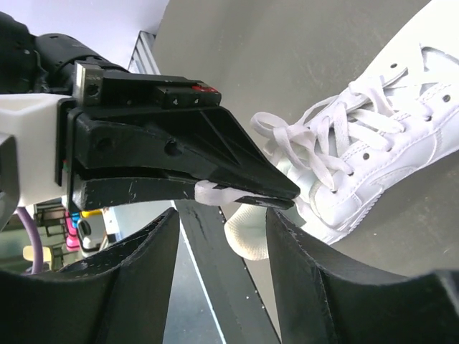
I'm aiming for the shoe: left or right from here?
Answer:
right
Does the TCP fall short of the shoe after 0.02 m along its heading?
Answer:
yes
